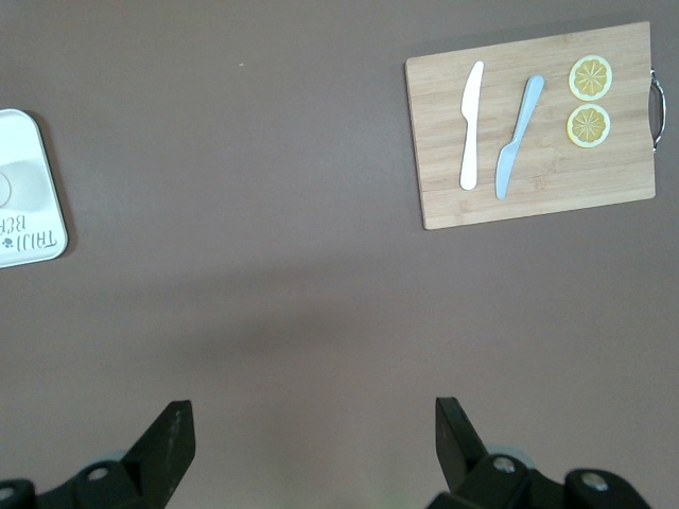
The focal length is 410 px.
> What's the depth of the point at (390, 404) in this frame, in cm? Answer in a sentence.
In this image, the depth of the point at (390, 404) is roughly 64.3 cm.
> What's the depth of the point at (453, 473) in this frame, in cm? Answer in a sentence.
In this image, the depth of the point at (453, 473) is roughly 12.5 cm.
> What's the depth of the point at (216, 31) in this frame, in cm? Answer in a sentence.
In this image, the depth of the point at (216, 31) is roughly 57.1 cm.
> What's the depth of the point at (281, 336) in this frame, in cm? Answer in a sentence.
In this image, the depth of the point at (281, 336) is roughly 63.1 cm.
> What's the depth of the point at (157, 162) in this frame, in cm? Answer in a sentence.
In this image, the depth of the point at (157, 162) is roughly 59.8 cm.
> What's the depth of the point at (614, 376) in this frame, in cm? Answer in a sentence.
In this image, the depth of the point at (614, 376) is roughly 63.1 cm.
